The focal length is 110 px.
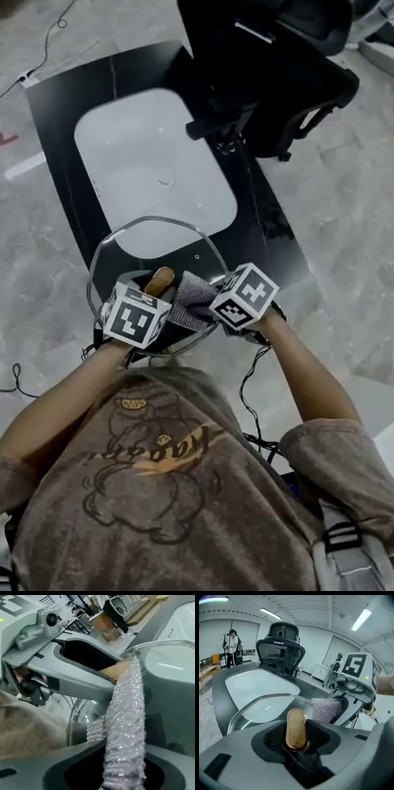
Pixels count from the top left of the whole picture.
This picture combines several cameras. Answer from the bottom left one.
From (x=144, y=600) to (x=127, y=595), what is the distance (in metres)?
0.62

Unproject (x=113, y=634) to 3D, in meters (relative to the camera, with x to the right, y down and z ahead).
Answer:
(0.373, -1.478, 2.484)

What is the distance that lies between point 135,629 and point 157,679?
2.65m

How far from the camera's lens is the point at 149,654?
8.43 inches

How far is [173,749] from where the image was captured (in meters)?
0.10

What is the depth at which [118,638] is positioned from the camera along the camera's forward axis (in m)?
2.43

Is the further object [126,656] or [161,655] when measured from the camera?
[126,656]

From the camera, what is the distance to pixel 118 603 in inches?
72.58

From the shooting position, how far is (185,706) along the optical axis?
0.11 m

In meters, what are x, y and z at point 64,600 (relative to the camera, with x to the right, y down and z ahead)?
(-2.247, -5.456, 5.248)

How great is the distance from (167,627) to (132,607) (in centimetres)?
389.2

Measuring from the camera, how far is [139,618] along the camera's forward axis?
232.6 cm

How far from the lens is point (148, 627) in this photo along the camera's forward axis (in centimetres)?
30.2

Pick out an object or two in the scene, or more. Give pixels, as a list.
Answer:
- silvery mesh scourer (125, 730)

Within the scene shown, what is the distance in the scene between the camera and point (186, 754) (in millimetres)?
86

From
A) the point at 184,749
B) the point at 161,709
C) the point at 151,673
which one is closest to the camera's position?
the point at 184,749

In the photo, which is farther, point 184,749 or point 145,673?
point 145,673

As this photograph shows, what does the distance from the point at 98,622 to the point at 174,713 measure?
108.82 inches
